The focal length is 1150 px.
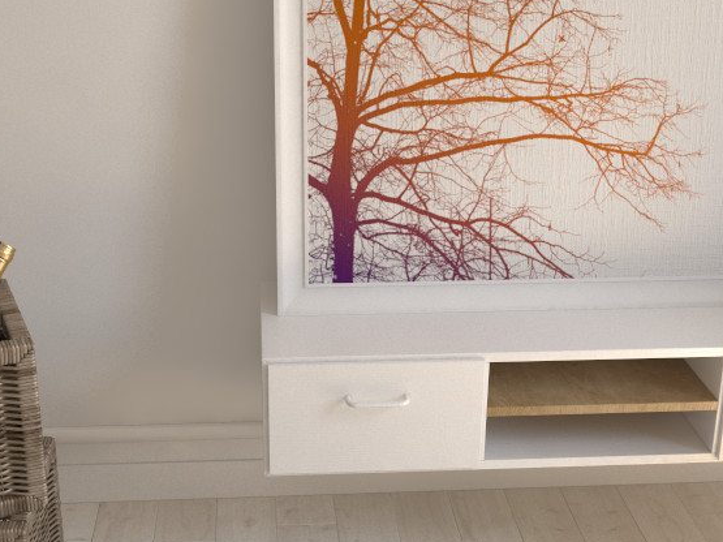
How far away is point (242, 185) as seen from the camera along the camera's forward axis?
2.02 meters

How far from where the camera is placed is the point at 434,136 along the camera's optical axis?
189 cm

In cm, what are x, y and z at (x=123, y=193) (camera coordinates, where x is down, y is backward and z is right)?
(-14, -201, -42)

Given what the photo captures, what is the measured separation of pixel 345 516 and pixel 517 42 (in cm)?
93

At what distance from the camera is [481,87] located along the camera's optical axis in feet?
6.17

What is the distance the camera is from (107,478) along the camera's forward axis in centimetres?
219

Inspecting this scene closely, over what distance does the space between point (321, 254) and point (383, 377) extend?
252mm

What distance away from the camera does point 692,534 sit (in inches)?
84.3

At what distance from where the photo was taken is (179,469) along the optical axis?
2.20m

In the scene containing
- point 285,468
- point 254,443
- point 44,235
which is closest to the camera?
point 285,468

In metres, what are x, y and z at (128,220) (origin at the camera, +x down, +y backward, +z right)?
(-0.09, -2.02, -0.41)

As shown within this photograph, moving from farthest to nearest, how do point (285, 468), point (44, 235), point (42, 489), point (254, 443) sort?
point (254, 443), point (44, 235), point (285, 468), point (42, 489)

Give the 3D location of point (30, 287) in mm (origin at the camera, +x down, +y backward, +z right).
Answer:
(29, -2053, -594)

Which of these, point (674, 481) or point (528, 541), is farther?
point (674, 481)

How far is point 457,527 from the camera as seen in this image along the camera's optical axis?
2.15 m

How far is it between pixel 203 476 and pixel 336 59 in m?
0.86

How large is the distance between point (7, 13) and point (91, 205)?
1.16ft

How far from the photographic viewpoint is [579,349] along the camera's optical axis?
1.83 meters

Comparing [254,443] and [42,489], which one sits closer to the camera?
[42,489]

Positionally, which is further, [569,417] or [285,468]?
[569,417]

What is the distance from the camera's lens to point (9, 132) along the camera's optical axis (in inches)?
76.7

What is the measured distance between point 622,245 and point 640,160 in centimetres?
15

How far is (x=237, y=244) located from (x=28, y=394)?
546 millimetres
